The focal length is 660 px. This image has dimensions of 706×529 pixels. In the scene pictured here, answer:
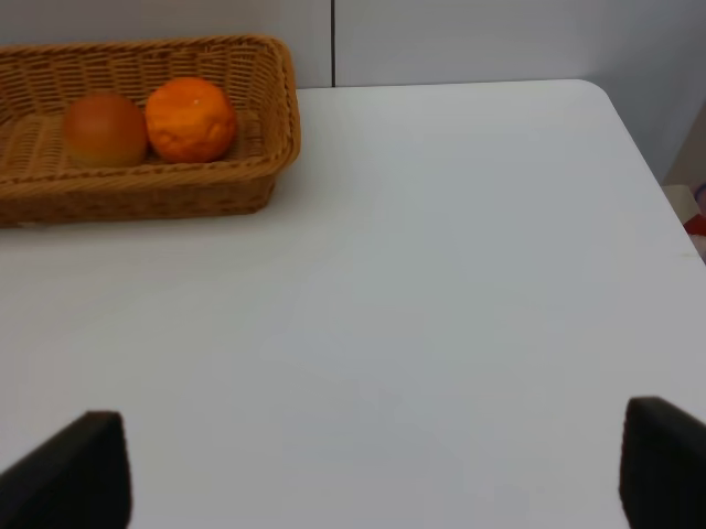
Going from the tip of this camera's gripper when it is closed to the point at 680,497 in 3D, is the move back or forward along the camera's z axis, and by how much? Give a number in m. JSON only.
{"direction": "back", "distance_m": 0.020}

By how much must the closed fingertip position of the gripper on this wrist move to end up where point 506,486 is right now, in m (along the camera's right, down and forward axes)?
(0.083, 0.093, 0.262)

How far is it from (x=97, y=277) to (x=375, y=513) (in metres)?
0.265

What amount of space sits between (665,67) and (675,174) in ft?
0.527

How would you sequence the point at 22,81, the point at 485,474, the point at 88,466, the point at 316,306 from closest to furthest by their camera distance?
the point at 88,466
the point at 485,474
the point at 316,306
the point at 22,81

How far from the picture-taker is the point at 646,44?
24.91 inches

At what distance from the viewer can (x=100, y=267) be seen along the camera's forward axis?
19.49 inches

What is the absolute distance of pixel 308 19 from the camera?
0.597 meters

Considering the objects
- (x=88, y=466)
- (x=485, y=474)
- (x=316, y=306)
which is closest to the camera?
(x=88, y=466)

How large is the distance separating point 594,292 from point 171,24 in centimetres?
42.3

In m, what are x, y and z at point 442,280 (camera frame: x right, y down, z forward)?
(0.066, 0.008, 0.485)

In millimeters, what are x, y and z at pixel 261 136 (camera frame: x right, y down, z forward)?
(-80, -118, 588)

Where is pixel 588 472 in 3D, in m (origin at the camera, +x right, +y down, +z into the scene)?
(0.136, 0.117, 0.387)

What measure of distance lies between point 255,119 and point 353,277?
0.673 ft

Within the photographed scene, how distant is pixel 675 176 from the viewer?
0.773 metres

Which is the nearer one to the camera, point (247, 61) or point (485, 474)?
point (485, 474)

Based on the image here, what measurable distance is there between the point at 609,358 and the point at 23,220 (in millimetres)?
434

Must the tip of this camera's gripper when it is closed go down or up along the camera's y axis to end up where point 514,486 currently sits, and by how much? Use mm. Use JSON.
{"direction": "down", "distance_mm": 93}

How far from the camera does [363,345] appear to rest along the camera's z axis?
44.7cm

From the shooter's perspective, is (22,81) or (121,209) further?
(22,81)

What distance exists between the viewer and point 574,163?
0.572 meters

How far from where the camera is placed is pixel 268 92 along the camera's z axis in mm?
582

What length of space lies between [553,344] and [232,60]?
0.366 metres

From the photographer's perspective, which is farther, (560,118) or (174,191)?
(560,118)

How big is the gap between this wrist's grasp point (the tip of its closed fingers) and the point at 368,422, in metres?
0.296

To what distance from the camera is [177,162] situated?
0.535 meters

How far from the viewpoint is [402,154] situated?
582mm
